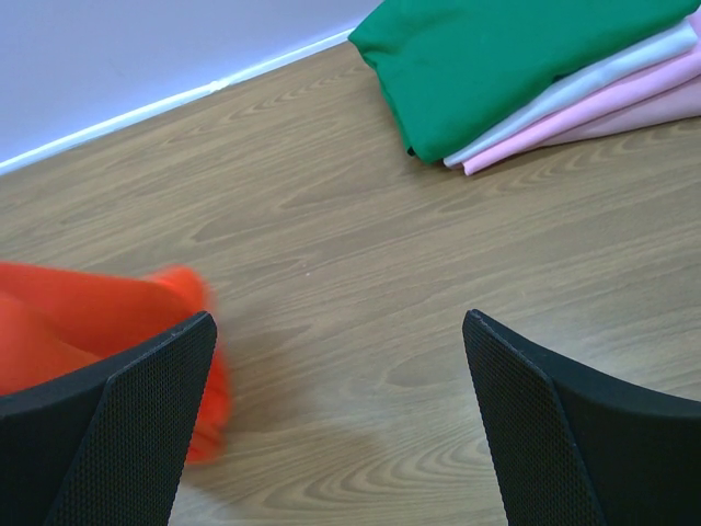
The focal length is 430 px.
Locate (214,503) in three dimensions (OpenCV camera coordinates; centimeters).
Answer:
(-11.4, 19.5, 34.8)

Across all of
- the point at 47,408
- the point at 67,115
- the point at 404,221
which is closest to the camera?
the point at 47,408

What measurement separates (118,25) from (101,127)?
6.33 inches

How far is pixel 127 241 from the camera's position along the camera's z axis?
0.51m

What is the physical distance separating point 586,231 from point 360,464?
26.8 cm

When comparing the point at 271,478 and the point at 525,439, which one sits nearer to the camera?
the point at 525,439

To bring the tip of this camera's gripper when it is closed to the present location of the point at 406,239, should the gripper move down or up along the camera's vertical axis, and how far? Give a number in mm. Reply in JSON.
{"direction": "up", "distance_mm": 44}

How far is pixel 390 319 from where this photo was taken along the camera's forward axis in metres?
0.38

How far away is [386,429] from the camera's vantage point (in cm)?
33.8

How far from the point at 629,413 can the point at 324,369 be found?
0.33 meters

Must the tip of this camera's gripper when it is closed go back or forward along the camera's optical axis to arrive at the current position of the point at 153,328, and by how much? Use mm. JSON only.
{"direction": "forward", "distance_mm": 135}

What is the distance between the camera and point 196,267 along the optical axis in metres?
0.46

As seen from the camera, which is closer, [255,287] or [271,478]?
[271,478]

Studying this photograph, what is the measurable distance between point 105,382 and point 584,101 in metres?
0.41

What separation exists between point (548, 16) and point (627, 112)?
110 mm

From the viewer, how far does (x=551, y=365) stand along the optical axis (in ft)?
0.31

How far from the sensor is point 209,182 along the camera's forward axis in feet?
1.70

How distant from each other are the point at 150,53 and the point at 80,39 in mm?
80

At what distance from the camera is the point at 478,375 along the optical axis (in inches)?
5.35

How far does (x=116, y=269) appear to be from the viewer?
1.624ft

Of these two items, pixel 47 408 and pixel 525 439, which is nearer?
pixel 47 408

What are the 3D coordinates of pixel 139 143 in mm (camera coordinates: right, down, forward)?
(-296, -169, 589)

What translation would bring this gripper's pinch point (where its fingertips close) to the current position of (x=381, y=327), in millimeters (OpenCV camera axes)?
(31, 34, 228)

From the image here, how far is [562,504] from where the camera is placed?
81mm

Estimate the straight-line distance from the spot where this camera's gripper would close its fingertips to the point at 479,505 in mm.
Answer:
231

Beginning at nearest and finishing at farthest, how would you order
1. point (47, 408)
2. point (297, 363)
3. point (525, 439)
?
point (47, 408), point (525, 439), point (297, 363)

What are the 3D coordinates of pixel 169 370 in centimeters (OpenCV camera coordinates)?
(-4.9, 2.8, 11.4)
